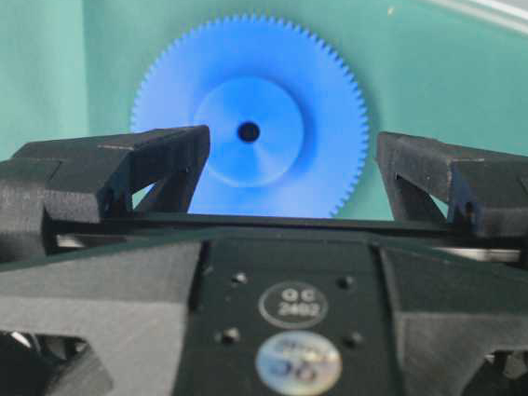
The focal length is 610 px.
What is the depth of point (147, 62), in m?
0.295
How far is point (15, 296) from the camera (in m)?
0.087
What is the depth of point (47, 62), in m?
0.298
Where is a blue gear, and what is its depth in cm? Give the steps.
Position in the image: (277, 100)
Edge pixels: (132, 111), (366, 119)
Apparent span = sqrt((366 - 132)^2 + (119 - 111)^2) = 234 px
Real span: about 11.3 cm
Depth = focal length * real span / apparent span = 610 * 11.3 / 234 = 29.5 cm
